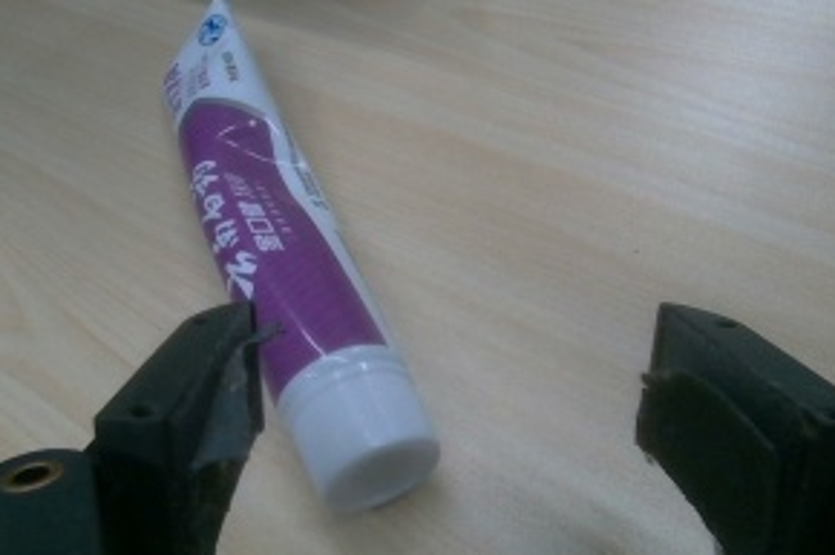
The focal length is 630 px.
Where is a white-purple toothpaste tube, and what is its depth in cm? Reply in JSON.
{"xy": [335, 375], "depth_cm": 12.5}
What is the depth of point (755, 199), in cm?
17.3
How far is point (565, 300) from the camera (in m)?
0.164
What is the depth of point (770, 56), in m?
0.206
